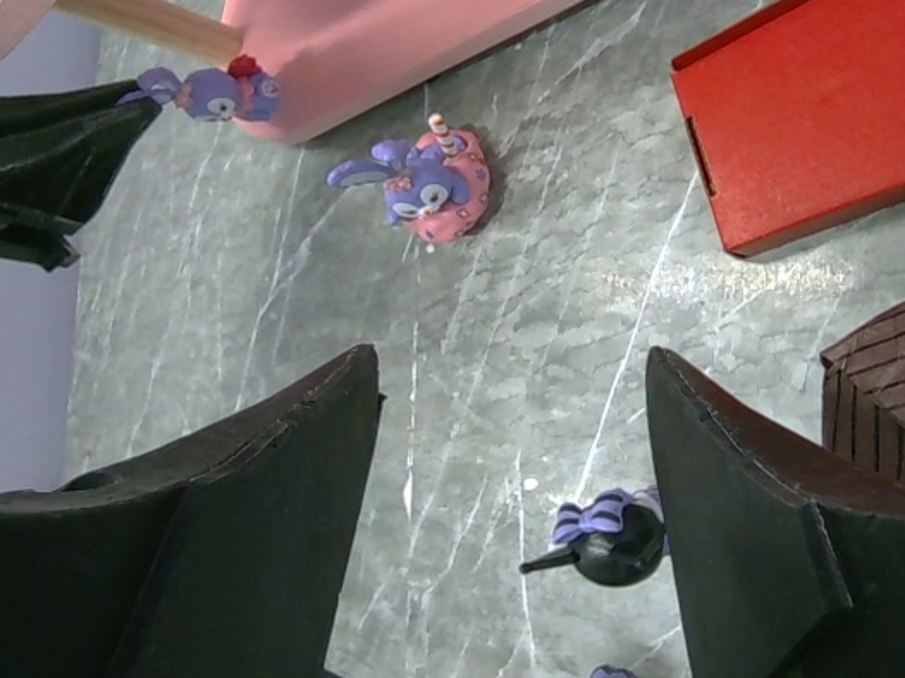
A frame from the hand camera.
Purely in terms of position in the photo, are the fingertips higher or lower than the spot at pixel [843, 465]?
In the photo, the fingertips appear higher than the spot at pixel [843, 465].
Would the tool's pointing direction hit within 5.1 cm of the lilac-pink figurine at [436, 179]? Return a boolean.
false
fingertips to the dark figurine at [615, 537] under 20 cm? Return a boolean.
true
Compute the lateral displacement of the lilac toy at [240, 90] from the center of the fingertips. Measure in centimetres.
17.4 cm to the left or so.
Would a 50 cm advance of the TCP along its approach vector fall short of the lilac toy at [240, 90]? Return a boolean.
false
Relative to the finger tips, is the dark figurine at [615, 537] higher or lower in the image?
The dark figurine at [615, 537] is lower in the image.
